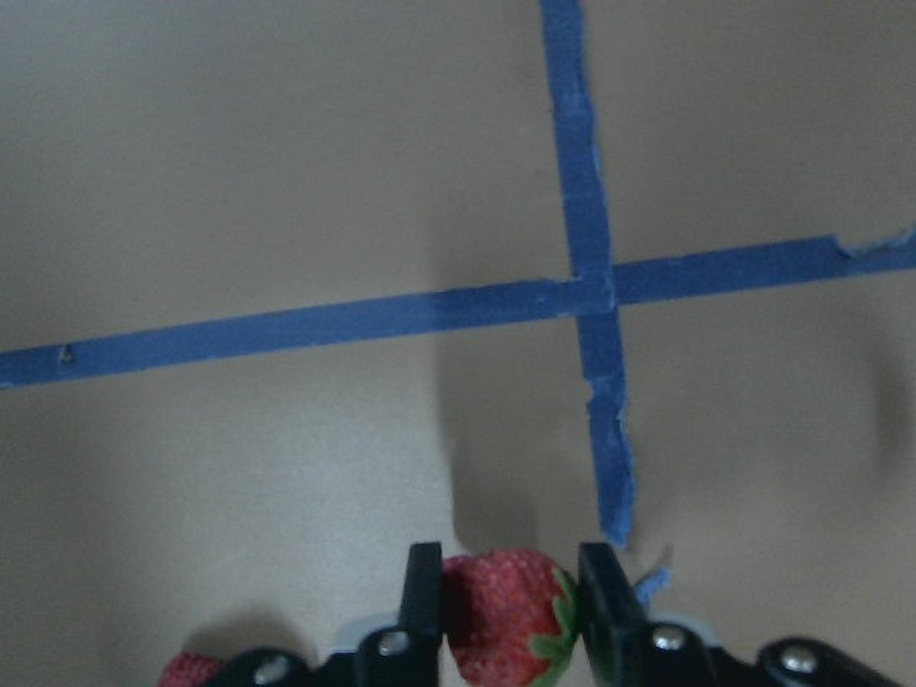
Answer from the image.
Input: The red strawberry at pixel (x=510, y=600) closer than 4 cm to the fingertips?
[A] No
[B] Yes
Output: B
